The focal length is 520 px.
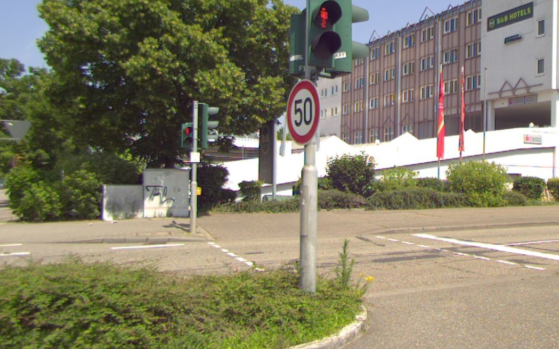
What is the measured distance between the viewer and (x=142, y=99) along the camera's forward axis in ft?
53.4

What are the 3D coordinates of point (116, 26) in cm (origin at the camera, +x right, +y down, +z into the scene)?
(-471, -420, 1645)

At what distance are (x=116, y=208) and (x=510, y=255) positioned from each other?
12195 mm

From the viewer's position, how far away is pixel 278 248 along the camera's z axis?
37.2 feet

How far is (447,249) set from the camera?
35.0 feet

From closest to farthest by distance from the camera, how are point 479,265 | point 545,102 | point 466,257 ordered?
point 479,265 → point 466,257 → point 545,102

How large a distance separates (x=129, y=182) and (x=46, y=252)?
641 cm

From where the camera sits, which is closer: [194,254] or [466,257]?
[466,257]

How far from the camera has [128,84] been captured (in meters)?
17.4

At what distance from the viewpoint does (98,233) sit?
1387 cm

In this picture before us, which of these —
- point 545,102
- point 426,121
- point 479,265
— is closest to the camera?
point 479,265

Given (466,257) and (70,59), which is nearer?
(466,257)

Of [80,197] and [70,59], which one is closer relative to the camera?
[80,197]

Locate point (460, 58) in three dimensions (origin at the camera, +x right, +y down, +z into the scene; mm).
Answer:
(16714, -10336, 46397)

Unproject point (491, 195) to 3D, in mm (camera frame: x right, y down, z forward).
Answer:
(9474, 924, 22392)

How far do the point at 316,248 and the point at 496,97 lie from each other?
3686 centimetres

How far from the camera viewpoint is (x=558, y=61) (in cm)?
3596

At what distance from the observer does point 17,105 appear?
124 ft

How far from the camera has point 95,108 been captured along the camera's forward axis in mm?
18079

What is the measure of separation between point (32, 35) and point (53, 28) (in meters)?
1.51

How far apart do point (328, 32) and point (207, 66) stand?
469 inches

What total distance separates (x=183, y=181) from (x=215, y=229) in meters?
3.54

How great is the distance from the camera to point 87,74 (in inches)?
825
